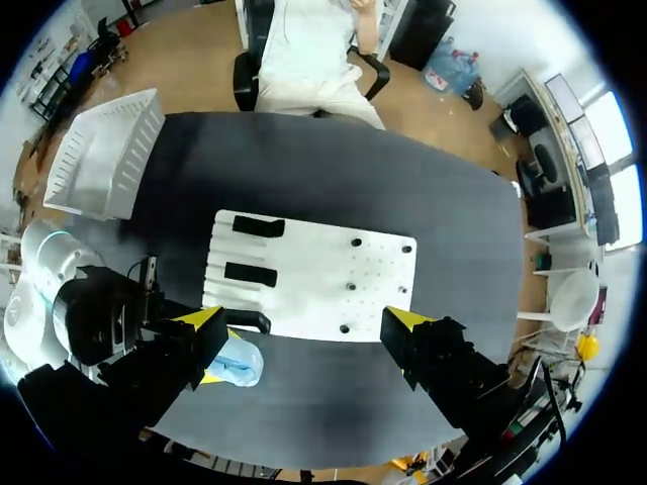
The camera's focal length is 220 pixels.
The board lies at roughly 282 mm from the camera.
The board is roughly 158 mm across.
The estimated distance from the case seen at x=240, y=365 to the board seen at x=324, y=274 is 174 mm.
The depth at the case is 126 mm.
